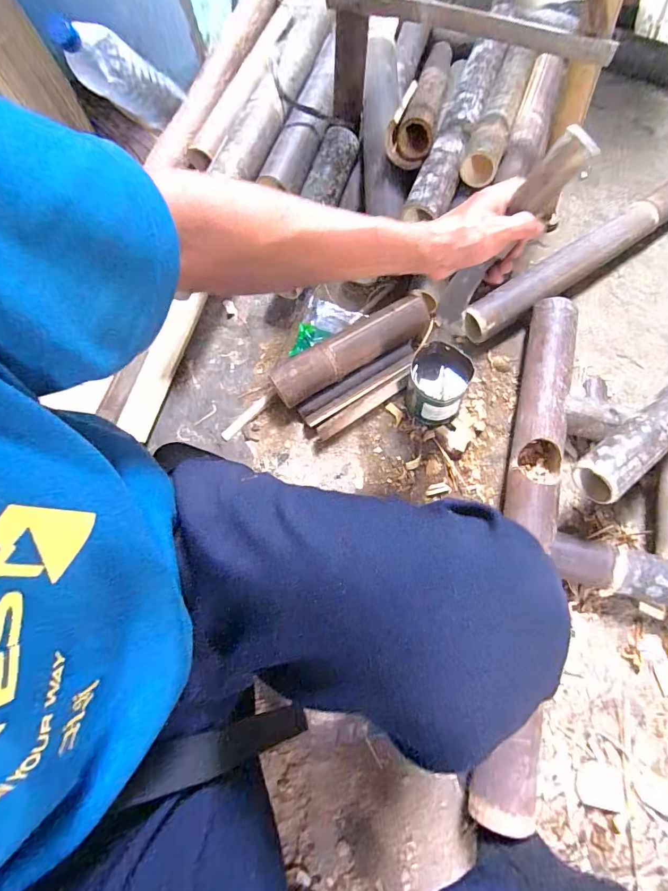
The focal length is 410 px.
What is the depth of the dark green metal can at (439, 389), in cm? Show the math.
Opposite edges: (453, 344), (424, 425)
Real span ≈ 14.7 cm
Span in pixels = sqrt((453 - 424)^2 + (425 - 344)^2) = 86 px
Distance from the camera = focal length * real span / span in pixels = 410 * 14.7 / 86 = 70.1 cm
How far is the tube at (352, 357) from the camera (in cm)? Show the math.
Opposite edges: (275, 393), (432, 300)
Real span ≈ 32.4 cm
Span in pixels = sqrt((432 - 275)^2 + (393 - 300)^2) = 182 px
Distance from the camera = focal length * real span / span in pixels = 410 * 32.4 / 182 = 73.0 cm
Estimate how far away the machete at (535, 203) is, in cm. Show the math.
Opposite edges: (587, 133), (436, 325)
Real span ≈ 26.8 cm
Span in pixels = sqrt((587 - 436)^2 + (325 - 133)^2) = 244 px
Distance from the camera = focal length * real span / span in pixels = 410 * 26.8 / 244 = 45.0 cm
